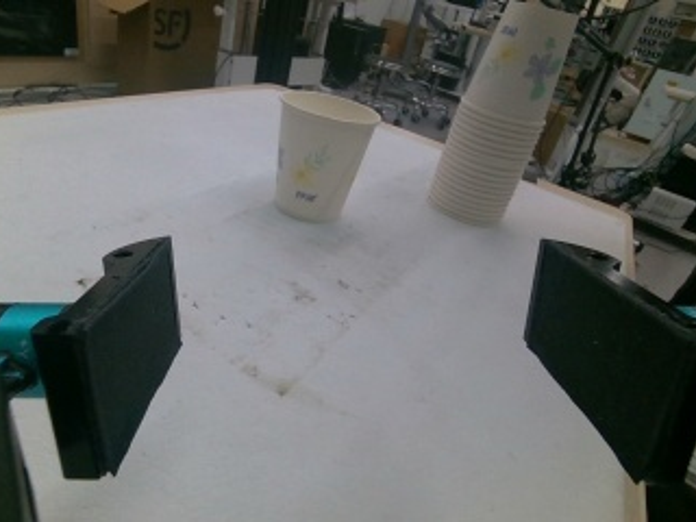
**Question:** Sliding the cardboard box at (168, 27) straight sideways out of the frame, which way is the longer trip, right or left?
**Answer:** right

**Question:** If you covered the half of the photo that does show the part of the cardboard box at (168, 27), which half would stay visible, right or left?
**Answer:** right

